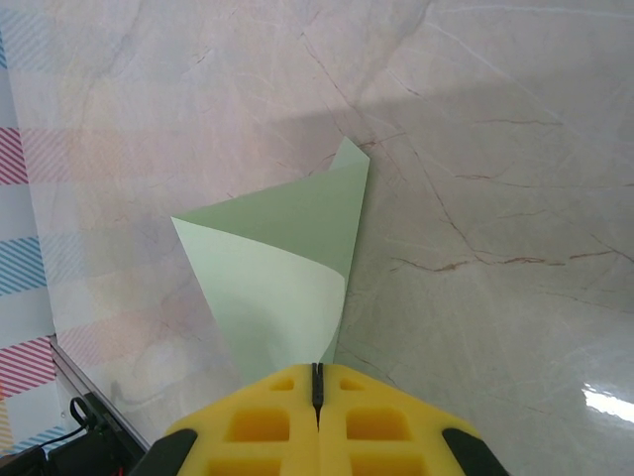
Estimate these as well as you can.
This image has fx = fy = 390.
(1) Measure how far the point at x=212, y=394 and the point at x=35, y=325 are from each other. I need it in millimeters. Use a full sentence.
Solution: Between the point at x=212, y=394 and the point at x=35, y=325, the distance is 558 mm.
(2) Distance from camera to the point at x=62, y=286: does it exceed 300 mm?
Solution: Yes.
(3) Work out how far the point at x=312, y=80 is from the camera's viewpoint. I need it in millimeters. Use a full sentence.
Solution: From the look of it, the point at x=312, y=80 is 162 mm from the camera.
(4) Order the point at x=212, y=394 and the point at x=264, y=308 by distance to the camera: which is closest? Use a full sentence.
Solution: Of the point at x=264, y=308 and the point at x=212, y=394, the one nearer the lens is the point at x=264, y=308.
